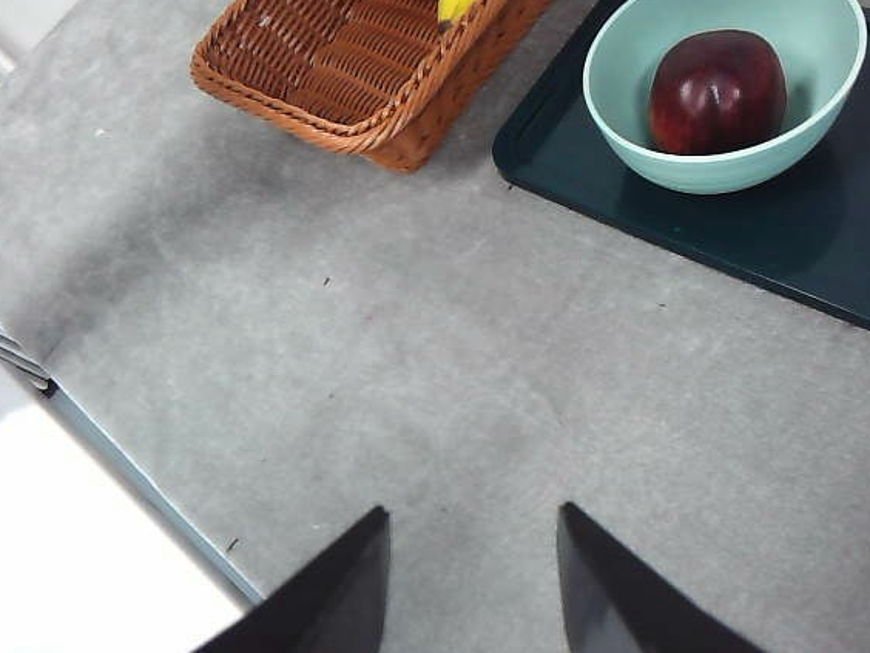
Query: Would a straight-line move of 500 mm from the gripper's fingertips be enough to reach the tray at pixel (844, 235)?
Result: yes
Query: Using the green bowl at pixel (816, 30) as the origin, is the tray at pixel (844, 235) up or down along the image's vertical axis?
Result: down
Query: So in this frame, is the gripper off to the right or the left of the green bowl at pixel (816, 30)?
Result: left
